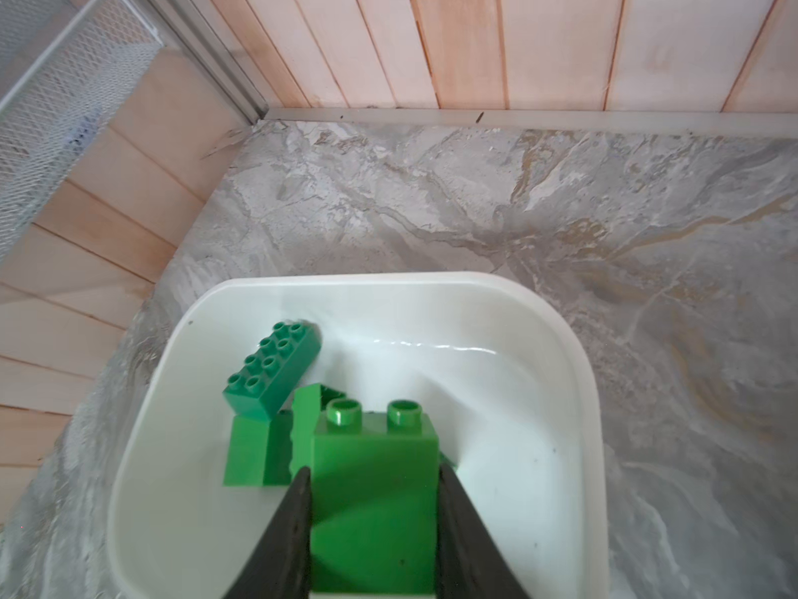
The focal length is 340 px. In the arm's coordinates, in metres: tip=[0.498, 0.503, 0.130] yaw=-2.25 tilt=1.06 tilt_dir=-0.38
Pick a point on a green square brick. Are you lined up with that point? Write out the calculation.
Green square brick: at (261, 451)
Where the gripper would land if lowered straight down: (362, 483)
Offset right in the picture ≈ -0.105 m
Offset up in the picture ≈ 0.019 m
Picture right, in the arm's axes = (cos(yaw), sin(yaw)) = (cos(-2.25), sin(-2.25)) = (-0.628, -0.778)
Picture up, in the arm's axes = (-sin(yaw), cos(yaw)) = (0.778, -0.628)
Move = offset right * picture right + offset up * picture up = -0.105 * (-0.628, -0.778) + 0.019 * (0.778, -0.628) = (0.081, 0.070) m
Goal = tip + move = (0.498, 0.503) + (0.081, 0.070) = (0.579, 0.573) m
Length of the move = sqrt(0.081^2 + 0.070^2) = 0.107 m
Lined up (within 0.02 m)? 0.107 >= 0.02, so no
